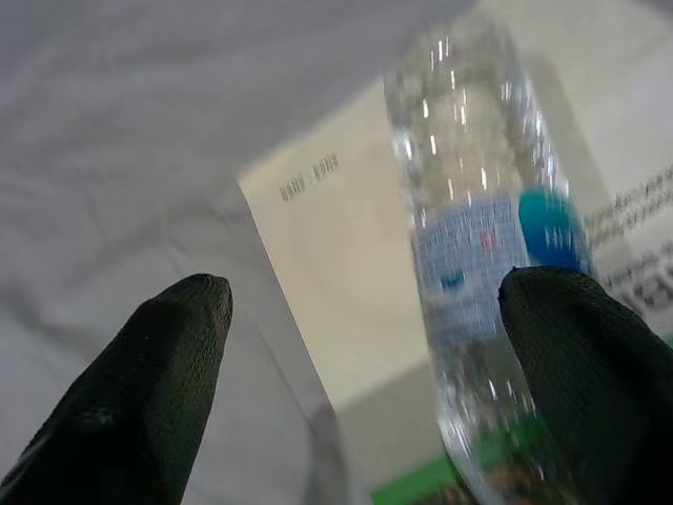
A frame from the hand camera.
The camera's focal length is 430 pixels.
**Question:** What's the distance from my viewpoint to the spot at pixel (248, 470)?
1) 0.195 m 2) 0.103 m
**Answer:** 1

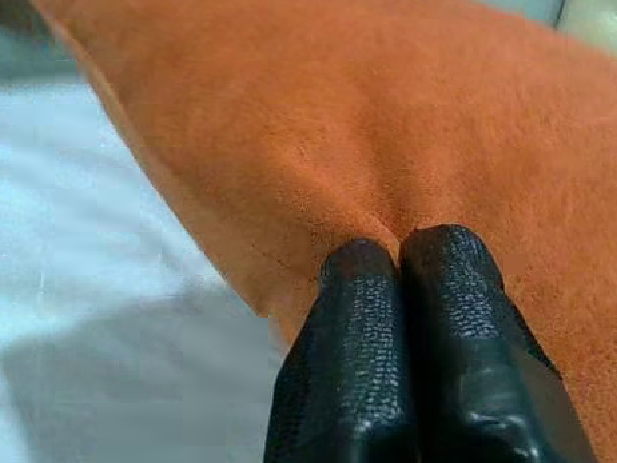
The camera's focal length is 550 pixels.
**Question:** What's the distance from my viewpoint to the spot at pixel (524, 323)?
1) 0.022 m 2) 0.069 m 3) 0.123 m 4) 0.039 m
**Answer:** 2

